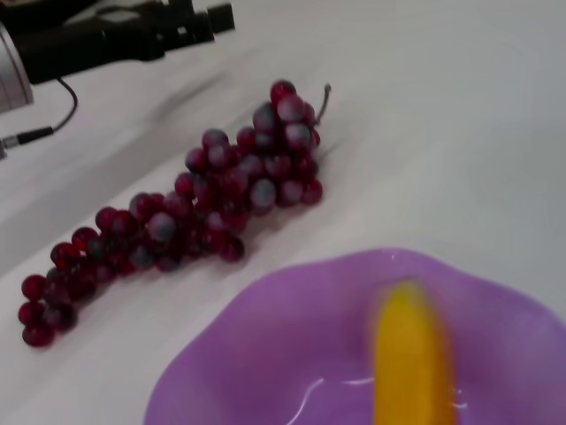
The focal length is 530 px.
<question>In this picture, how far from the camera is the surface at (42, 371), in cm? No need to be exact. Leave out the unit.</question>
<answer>35</answer>
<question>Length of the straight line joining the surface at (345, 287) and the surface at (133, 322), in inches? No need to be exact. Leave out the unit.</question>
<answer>6</answer>
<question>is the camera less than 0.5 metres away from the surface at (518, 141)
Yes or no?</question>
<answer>Yes</answer>
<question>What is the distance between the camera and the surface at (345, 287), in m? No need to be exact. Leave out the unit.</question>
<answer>0.30</answer>
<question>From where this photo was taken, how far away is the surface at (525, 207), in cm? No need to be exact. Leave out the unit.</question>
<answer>35</answer>
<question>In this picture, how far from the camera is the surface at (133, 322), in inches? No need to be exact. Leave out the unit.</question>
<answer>14</answer>
